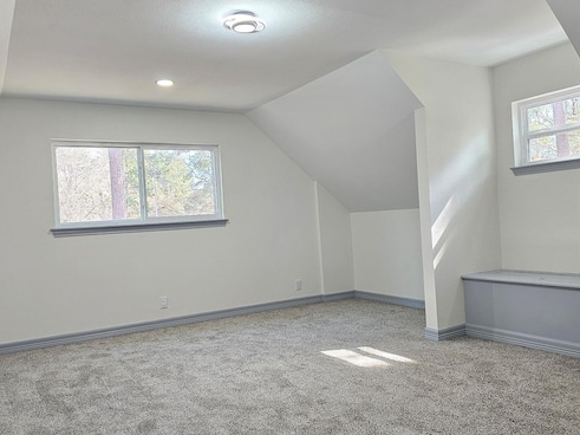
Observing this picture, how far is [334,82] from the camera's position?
4.33 metres

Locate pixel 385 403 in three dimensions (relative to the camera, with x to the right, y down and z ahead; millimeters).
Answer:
(532, 1035, 2730)

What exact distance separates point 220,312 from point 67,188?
2027 mm

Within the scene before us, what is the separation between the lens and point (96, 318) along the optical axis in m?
4.76

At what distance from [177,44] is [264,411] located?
7.91 ft

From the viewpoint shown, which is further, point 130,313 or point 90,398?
point 130,313

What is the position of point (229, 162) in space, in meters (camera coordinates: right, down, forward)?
(-0.68, -0.62, 5.58)

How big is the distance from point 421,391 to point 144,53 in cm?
289

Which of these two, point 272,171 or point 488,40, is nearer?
point 488,40

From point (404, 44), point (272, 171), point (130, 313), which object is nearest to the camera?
point (404, 44)

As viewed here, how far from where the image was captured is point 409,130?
14.2ft

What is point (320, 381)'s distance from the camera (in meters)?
3.16

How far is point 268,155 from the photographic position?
19.2 feet

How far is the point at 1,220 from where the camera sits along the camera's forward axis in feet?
14.3

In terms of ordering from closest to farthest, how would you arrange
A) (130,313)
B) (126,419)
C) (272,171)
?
(126,419) < (130,313) < (272,171)

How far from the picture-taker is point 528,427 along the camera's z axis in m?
2.35

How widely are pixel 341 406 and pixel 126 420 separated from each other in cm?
119

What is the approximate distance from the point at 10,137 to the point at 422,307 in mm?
4353

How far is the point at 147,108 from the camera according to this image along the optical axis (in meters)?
5.10

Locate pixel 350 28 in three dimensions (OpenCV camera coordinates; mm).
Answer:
(396, -1241, 3263)

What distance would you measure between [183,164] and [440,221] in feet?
9.23

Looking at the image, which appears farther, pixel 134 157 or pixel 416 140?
pixel 134 157

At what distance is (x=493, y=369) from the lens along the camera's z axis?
323cm
